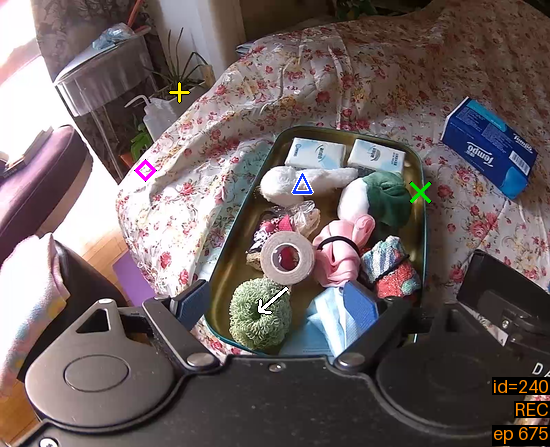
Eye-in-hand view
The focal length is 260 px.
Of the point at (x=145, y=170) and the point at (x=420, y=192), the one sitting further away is the point at (x=145, y=170).
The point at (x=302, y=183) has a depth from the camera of 11 in.
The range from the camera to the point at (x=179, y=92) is 22 in.
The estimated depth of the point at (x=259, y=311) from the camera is 8 in.
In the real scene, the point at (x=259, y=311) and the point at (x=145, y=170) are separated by 14 in, point to point.
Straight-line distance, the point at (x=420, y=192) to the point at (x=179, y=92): 23 in.
